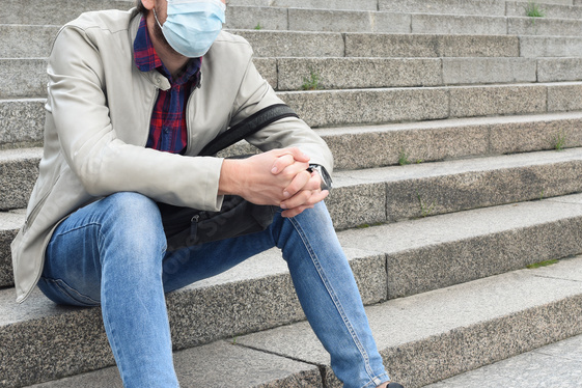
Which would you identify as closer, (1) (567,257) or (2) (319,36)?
(1) (567,257)

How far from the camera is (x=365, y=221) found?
4037 mm

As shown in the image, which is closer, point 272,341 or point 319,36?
point 272,341

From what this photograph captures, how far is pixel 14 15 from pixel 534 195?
297 cm

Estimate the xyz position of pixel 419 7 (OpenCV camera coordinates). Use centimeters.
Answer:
(106, -153, 729)

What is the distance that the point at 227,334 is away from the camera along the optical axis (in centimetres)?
300

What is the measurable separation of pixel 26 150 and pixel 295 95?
1584 mm

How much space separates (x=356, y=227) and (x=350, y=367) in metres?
1.57

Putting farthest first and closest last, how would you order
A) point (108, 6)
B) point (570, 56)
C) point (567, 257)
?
point (570, 56), point (108, 6), point (567, 257)

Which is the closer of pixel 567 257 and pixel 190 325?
pixel 190 325

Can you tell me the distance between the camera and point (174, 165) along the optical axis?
7.30 ft

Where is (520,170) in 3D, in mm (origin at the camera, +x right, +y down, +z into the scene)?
(1221, -123, 4662)

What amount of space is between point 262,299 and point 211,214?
77 centimetres

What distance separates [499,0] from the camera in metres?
8.04

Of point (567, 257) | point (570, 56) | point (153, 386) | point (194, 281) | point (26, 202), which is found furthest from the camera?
point (570, 56)

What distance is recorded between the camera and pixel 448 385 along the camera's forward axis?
3090 millimetres

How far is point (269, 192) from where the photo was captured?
2267 millimetres

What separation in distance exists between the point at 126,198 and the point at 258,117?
63cm

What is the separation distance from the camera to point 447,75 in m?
5.90

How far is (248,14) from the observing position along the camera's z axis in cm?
578

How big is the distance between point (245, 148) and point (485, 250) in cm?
119

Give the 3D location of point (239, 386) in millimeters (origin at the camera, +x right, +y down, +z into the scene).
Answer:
(-154, 570, 2565)

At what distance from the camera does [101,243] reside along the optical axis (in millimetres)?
2201
